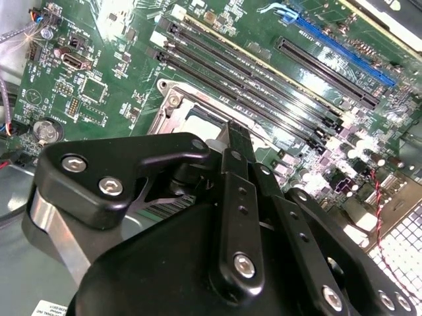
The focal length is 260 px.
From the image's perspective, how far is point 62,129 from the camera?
21.0cm

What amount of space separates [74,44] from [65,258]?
0.521 ft

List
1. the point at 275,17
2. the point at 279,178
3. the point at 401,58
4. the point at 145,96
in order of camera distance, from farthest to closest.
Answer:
the point at 279,178 → the point at 145,96 → the point at 275,17 → the point at 401,58

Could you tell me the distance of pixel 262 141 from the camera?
21.4 cm

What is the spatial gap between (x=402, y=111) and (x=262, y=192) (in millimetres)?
168

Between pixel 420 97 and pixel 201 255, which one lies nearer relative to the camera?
pixel 201 255

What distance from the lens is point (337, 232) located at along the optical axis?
0.342ft

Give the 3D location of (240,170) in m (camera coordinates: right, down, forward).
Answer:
(0.013, 0.006, 0.114)

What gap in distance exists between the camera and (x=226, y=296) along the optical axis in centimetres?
6.1

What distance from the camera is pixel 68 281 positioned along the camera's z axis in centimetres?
16.4

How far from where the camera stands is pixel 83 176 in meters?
0.072

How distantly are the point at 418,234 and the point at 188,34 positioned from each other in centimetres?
21.9

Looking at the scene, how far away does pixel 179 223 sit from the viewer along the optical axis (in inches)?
3.06

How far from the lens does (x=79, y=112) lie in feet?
0.674

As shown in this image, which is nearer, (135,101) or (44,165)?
(44,165)

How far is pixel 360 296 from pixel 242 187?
51mm

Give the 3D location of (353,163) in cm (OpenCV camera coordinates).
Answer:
(12.3, 0.6, 22.3)

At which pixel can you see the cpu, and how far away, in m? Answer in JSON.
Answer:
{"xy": [201, 122], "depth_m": 0.200}
